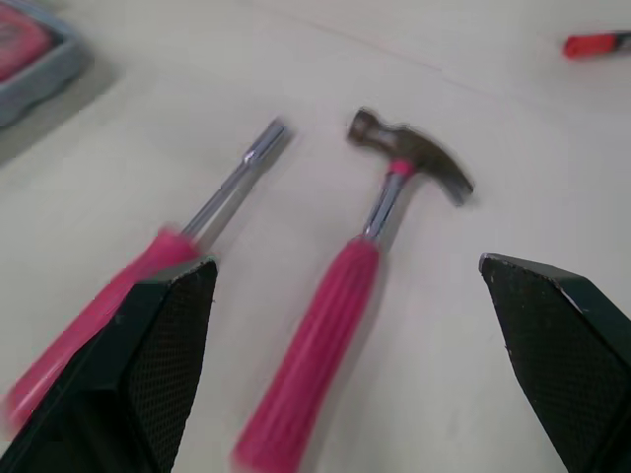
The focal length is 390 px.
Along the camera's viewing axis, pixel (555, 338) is 72 millimeters out.
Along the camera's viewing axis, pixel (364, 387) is 147 millimeters out.
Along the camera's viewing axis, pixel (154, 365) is 65 millimeters out.
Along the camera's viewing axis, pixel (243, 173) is 195 millimeters out.
